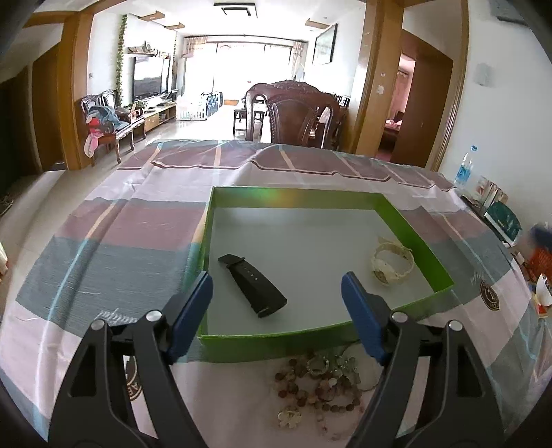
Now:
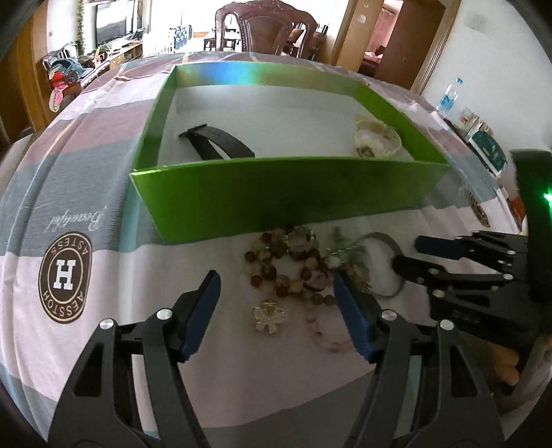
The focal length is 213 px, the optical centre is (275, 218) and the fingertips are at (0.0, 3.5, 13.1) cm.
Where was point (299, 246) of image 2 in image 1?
[317, 370]
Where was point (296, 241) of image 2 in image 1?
[315, 365]
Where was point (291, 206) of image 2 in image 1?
[312, 338]
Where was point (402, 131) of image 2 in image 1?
[415, 251]
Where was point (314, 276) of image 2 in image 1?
[325, 391]
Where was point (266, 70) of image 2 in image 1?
[295, 194]
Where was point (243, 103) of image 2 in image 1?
[273, 222]
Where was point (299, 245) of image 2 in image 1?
[317, 369]
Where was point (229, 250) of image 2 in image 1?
[262, 370]
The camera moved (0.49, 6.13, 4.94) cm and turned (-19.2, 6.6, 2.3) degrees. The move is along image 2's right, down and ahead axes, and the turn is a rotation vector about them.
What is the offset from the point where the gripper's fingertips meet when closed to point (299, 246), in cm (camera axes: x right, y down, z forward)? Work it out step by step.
Same point in image 1: (317, 370)
Lens distortion: too large to triangulate
Depth by eye ≈ 15.3 cm
Right of the camera = (x − centre x) × depth / focal length = (299 − 275) × 15.3 / 213 = 1.7 cm
Down from the camera = (y − centre y) × depth / focal length = (246 − 218) × 15.3 / 213 = 2.0 cm
Offset = (right, down, depth) − fingertips = (1.7, 2.0, 15.3) − (0.0, 3.5, 13.1) = (1.7, -1.5, 2.2) cm
Would closing now pinch that exact spot? no
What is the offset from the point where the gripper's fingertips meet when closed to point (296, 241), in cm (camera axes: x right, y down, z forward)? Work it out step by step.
Same point in image 1: (315, 365)
Lens distortion: too large to triangulate
Depth by eye ≈ 15.6 cm
Right of the camera = (x − centre x) × depth / focal length = (296 − 275) × 15.6 / 213 = 1.5 cm
Down from the camera = (y − centre y) × depth / focal length = (241 − 218) × 15.6 / 213 = 1.7 cm
Offset = (right, down, depth) − fingertips = (1.5, 1.7, 15.6) − (0.0, 3.5, 13.1) = (1.5, -1.8, 2.5) cm
Would closing now pinch that exact spot? no
